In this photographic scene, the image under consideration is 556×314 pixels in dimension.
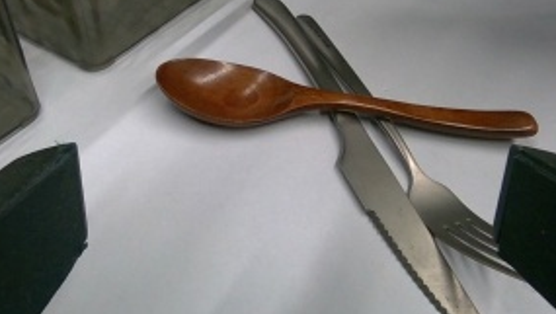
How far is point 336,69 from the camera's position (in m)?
0.234

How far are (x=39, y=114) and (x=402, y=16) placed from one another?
23.2cm

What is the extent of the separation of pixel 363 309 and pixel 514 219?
0.086 metres

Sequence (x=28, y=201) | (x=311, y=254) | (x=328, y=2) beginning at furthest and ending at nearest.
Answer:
(x=328, y=2) > (x=311, y=254) > (x=28, y=201)

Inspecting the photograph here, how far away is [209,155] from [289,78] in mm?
69

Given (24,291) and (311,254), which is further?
(311,254)

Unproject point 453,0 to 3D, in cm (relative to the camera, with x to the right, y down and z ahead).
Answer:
(12.8, -11.5, 31.1)

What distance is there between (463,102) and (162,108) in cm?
16.2

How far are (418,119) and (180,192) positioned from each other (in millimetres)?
117

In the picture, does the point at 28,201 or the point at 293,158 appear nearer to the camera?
the point at 28,201

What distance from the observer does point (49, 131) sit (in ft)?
0.606

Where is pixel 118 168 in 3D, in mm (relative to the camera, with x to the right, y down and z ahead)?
(-69, 5, 178)

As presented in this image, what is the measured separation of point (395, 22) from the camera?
0.924ft

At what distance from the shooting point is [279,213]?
0.577 ft

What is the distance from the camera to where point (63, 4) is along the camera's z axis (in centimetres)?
18.5

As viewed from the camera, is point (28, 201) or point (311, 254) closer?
point (28, 201)

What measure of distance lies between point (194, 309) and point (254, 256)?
0.029 meters

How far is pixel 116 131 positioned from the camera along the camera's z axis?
0.624ft

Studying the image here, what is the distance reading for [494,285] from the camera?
16.8 cm

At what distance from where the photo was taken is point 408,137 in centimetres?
21.4

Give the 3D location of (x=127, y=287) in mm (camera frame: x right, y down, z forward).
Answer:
(-53, 46, 147)

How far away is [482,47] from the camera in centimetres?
27.5

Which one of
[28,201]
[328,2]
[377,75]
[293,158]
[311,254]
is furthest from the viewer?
[328,2]
